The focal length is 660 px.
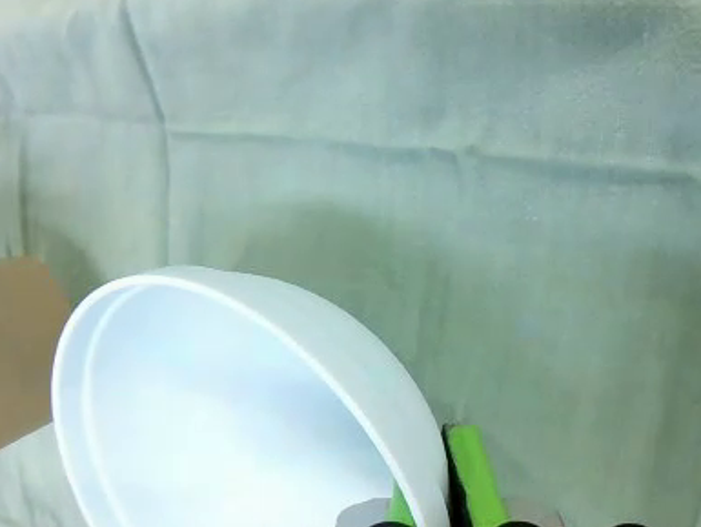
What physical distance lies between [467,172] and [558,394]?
0.209 feet

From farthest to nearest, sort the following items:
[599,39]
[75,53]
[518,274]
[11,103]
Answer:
[11,103] → [75,53] → [518,274] → [599,39]

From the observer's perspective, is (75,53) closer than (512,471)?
No

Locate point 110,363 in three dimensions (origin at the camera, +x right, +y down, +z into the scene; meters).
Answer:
(-0.066, 0.026, 0.171)

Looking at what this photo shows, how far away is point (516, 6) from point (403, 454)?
10.4cm

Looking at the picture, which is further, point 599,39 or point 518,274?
point 518,274

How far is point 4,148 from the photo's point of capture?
0.933 feet

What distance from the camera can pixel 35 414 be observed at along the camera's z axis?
9.05 inches

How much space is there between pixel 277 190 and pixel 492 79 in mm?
78

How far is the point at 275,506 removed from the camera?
180 mm

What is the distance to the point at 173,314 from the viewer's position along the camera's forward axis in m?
0.165

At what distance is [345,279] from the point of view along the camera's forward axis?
19.7cm

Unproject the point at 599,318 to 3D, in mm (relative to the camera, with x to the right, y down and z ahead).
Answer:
(63, 14, 159)

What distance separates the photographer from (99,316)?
0.161 metres

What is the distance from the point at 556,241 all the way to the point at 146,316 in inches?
4.17

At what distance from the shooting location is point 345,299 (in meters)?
0.198

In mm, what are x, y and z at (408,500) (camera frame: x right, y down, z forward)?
(10, 42, 113)

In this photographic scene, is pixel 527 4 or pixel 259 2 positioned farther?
pixel 259 2

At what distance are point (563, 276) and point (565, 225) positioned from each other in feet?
0.044

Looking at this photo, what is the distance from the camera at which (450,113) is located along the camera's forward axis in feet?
0.535

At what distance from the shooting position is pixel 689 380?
0.488 ft

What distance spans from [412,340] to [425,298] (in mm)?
13

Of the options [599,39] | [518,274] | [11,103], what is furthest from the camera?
[11,103]
